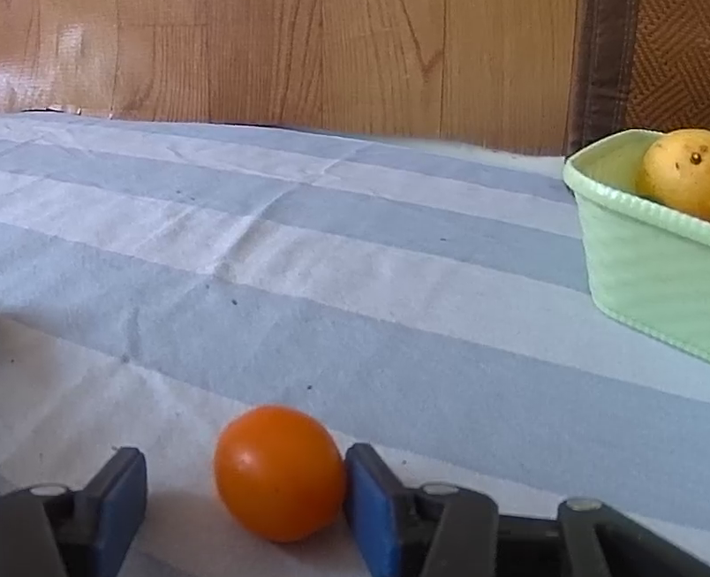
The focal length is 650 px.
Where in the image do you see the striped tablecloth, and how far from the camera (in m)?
(257, 235), 0.299 m

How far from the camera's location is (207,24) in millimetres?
471

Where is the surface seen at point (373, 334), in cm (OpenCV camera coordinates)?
(0.7, 1.6, 23.4)

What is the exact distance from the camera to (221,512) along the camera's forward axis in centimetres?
15.7

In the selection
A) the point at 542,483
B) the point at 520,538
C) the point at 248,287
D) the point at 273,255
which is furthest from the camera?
the point at 273,255

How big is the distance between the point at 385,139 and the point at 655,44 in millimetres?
211

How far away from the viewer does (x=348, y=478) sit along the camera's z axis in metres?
0.141

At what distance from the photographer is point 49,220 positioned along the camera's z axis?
303mm

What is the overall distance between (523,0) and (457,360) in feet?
0.958

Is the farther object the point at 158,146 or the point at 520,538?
the point at 158,146

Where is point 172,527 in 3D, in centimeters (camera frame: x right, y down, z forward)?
(-4.4, 5.9, 15.2)

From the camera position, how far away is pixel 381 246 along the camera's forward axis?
0.980ft

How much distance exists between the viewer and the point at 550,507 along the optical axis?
16.5 cm

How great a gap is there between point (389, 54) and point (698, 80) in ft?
0.714

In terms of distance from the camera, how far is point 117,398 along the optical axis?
19.3 centimetres

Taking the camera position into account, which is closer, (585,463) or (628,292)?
(585,463)

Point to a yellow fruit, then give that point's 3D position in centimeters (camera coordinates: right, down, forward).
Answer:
(692, 173), at (16.8, -5.6, 29.1)

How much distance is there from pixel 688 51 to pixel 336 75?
0.830 feet

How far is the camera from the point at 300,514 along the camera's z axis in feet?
0.449

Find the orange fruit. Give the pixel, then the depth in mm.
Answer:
[277, 484], 134 mm
